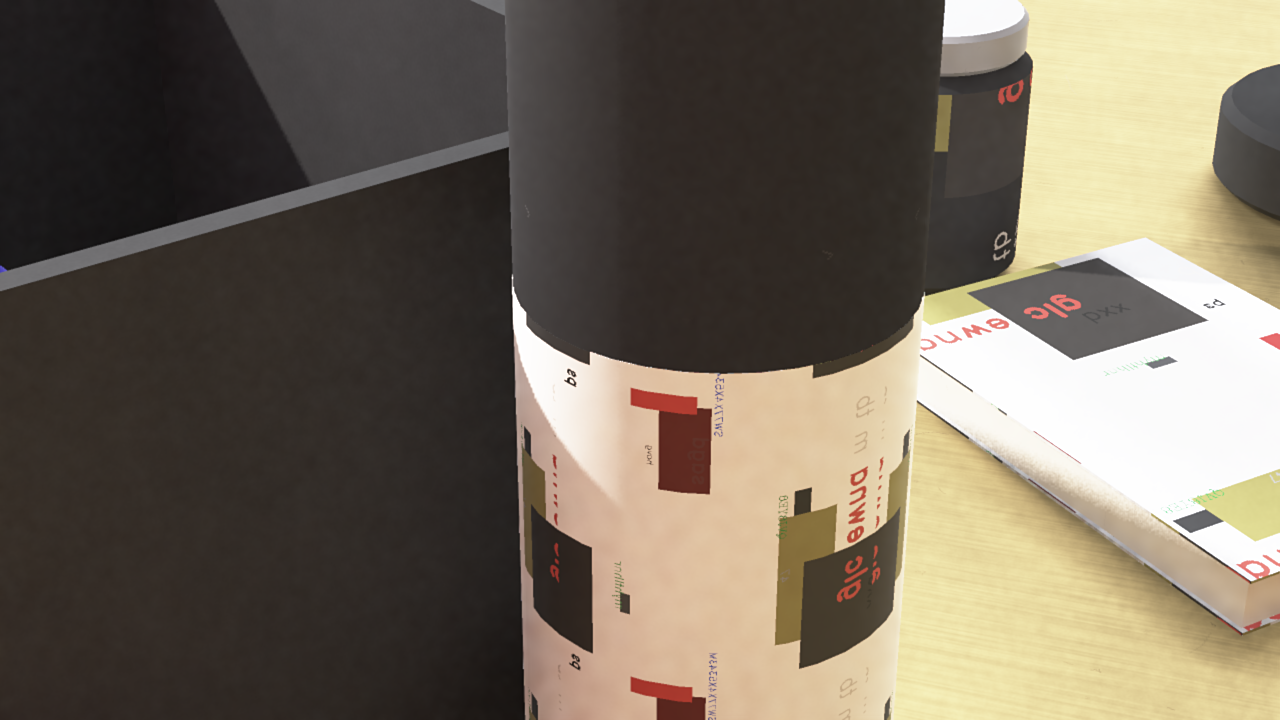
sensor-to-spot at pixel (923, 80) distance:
405 millimetres
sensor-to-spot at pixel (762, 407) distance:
414 millimetres
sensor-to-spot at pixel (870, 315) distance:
417 millimetres
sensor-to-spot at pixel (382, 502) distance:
490 millimetres
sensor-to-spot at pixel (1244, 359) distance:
706 millimetres
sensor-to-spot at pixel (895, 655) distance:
480 millimetres
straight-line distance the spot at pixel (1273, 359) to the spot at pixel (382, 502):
350 millimetres
